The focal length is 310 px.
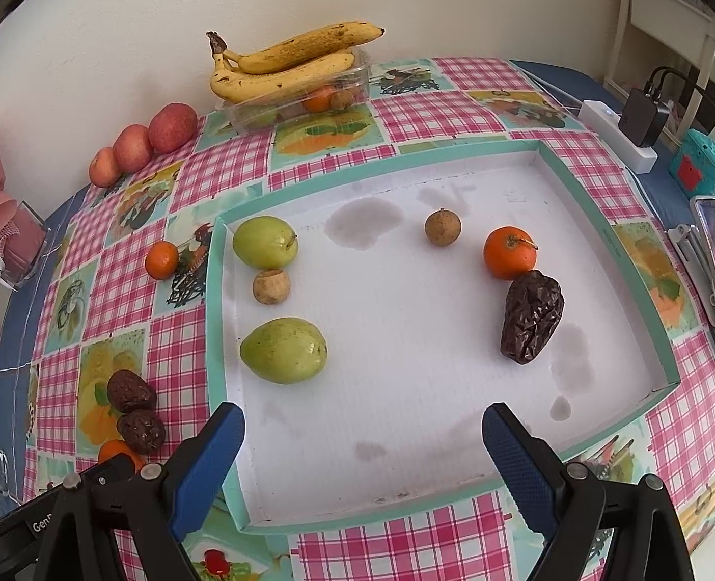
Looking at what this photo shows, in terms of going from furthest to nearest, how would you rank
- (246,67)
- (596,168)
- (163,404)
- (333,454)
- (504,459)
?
(246,67) → (596,168) → (163,404) → (333,454) → (504,459)

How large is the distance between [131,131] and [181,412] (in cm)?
43.2

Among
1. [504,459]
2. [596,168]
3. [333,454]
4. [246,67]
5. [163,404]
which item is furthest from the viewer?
[246,67]

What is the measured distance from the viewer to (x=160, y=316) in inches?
9.34

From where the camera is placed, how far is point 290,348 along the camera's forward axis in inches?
6.37

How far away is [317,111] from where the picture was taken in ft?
1.115

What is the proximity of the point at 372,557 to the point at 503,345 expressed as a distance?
148mm

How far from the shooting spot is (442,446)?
0.157m

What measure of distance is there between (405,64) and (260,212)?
0.354 m

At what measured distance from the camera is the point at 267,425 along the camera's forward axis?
7.02 inches

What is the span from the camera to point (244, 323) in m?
0.215

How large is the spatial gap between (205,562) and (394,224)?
28.7cm

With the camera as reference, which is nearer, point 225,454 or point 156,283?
point 225,454

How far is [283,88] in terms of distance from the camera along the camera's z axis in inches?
10.81

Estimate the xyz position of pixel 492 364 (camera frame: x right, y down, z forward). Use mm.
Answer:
(83, 44, 174)

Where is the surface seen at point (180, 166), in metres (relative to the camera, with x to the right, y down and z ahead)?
(-0.235, -0.170, 0.346)

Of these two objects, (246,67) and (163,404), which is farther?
(246,67)

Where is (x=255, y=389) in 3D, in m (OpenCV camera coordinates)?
(-0.067, 0.064, 0.190)

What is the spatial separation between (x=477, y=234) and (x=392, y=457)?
0.166 meters

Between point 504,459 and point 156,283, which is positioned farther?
point 156,283

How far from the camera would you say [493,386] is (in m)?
0.167

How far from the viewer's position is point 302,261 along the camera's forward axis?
232 mm

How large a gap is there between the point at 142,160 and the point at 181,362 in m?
0.369
